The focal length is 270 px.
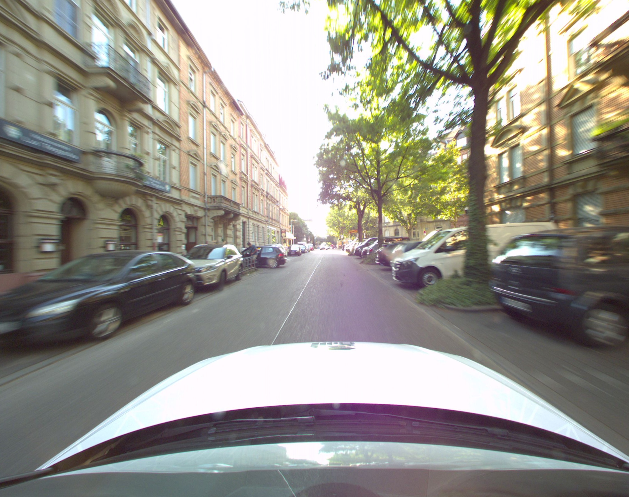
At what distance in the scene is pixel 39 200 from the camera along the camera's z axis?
9.18 m

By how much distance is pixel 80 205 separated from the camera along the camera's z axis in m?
11.0

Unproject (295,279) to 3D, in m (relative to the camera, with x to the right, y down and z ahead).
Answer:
(-0.77, 1.28, 11.56)

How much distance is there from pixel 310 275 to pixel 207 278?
192 inches

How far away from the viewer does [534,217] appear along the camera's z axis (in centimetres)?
1316

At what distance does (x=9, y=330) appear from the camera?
417 cm

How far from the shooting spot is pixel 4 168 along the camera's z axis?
8.17 metres

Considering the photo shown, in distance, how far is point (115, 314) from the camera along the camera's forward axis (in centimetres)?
513

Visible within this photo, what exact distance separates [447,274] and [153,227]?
46.5 ft

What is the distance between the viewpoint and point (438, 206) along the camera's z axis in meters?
25.2

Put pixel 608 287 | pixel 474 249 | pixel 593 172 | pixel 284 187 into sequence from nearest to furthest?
pixel 608 287
pixel 474 249
pixel 593 172
pixel 284 187

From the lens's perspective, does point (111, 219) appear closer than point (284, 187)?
Yes

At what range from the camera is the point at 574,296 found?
3448mm

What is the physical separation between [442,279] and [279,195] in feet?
153

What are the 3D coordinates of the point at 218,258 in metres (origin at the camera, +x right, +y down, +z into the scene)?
(-3.55, 0.36, 10.29)

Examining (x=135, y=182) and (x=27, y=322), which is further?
(x=135, y=182)

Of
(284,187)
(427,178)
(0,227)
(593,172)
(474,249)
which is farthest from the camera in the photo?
(284,187)

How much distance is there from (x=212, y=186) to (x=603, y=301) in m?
22.9

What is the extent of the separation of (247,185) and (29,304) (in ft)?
91.7

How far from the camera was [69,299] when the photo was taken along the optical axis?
4.48m

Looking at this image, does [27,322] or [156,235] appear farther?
[156,235]

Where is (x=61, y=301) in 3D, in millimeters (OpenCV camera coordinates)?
(-3899, 805, 4411)

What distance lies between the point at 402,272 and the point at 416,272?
0.48 m
